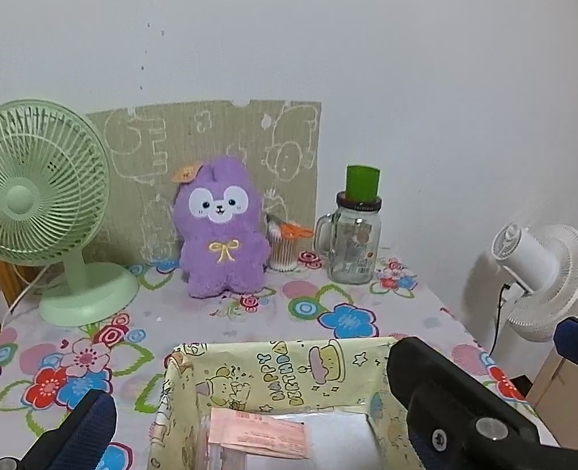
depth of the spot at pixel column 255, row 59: 52.8 centimeters.
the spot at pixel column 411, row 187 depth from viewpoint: 68.5 centimeters.
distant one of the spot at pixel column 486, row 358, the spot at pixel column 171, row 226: The spot at pixel column 171, row 226.
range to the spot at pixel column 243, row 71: 53.1 centimeters.
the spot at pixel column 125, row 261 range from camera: 59.8 centimeters.
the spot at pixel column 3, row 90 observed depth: 41.9 centimeters.
